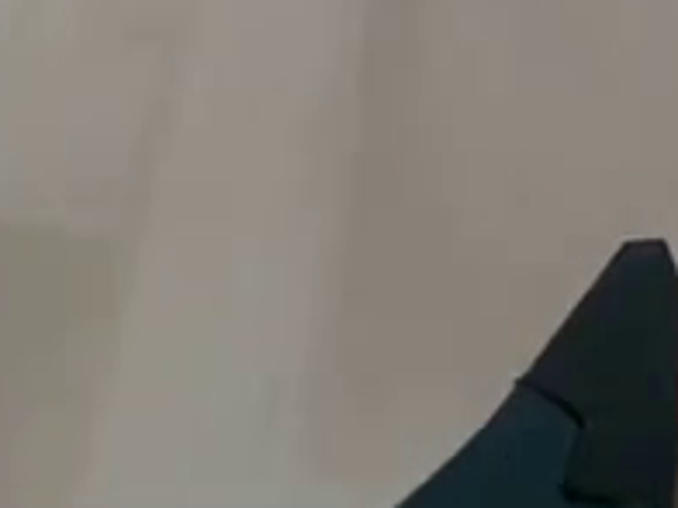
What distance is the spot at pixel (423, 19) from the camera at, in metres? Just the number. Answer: 0.340
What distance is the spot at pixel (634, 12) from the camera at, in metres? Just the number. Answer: 0.358
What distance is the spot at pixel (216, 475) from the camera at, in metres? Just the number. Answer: 0.263
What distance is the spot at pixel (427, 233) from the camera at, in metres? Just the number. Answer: 0.303
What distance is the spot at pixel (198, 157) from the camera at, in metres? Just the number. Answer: 0.304
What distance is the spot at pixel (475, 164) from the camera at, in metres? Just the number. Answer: 0.316
